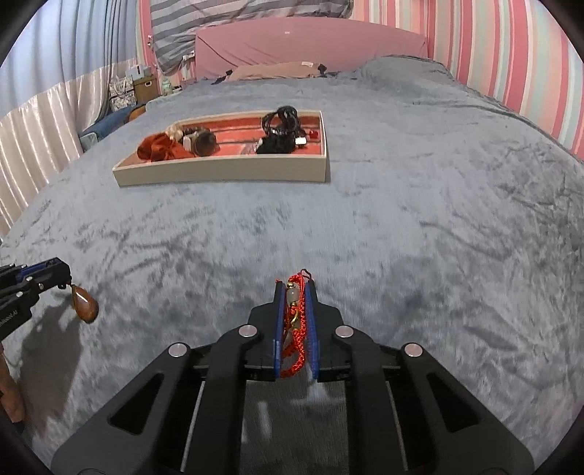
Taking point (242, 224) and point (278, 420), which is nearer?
point (278, 420)

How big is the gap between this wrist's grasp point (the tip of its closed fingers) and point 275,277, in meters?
0.04

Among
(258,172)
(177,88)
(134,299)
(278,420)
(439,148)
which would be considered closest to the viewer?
(278,420)

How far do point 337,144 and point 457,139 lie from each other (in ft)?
0.91

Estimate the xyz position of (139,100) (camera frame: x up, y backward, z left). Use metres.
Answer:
(1.236, -1.480, 1.431)

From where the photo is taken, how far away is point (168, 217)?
21.8 cm

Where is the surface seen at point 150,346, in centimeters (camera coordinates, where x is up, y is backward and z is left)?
(-8.1, -12.2, 10.1)

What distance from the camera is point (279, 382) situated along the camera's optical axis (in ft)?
0.38

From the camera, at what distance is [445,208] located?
0.716ft

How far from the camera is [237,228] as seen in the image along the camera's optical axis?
20.4cm

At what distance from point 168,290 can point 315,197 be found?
0.17 meters

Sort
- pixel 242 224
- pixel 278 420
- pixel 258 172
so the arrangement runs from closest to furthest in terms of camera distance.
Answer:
pixel 278 420 → pixel 242 224 → pixel 258 172

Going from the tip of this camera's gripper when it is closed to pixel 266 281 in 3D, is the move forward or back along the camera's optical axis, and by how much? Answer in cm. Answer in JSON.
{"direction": "forward", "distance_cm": 3.6}

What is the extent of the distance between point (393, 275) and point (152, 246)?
217 mm

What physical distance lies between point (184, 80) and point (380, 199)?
7.385ft

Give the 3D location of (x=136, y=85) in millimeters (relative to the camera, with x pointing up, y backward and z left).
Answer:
(1360, -1375, 1442)

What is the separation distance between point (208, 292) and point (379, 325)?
4.95 inches

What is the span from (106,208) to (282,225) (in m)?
0.26

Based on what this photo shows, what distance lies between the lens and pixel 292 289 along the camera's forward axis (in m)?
0.12

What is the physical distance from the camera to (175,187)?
0.859ft

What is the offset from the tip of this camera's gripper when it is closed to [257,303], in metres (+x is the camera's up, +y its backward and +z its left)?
(-0.013, -0.023, 0.025)

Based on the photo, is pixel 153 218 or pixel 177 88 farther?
pixel 177 88

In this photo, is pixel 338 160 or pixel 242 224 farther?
pixel 338 160

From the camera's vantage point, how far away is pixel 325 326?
3.19 inches

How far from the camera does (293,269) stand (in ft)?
0.57

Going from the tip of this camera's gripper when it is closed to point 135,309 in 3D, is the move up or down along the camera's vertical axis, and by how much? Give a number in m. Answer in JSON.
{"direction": "down", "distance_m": 0.024}

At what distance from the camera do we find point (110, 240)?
196 millimetres
